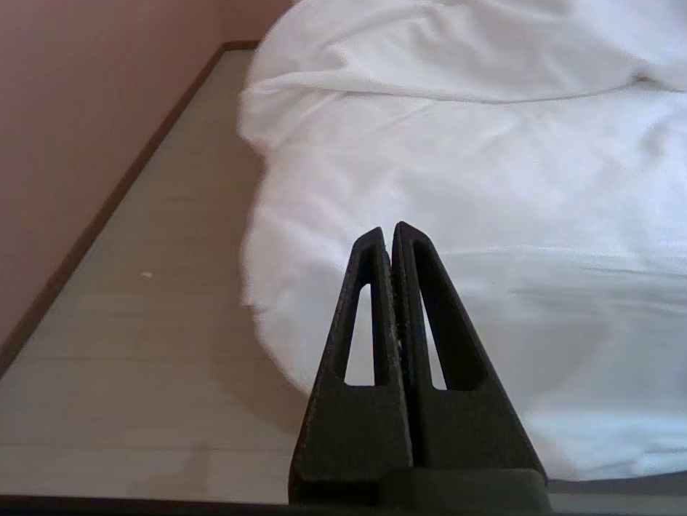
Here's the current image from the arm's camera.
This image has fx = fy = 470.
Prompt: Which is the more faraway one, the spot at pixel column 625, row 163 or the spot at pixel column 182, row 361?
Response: The spot at pixel column 182, row 361.

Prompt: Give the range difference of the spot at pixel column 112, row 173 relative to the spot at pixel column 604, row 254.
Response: About 1033 mm.

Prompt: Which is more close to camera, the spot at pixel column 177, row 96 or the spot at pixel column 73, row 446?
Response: The spot at pixel column 73, row 446.

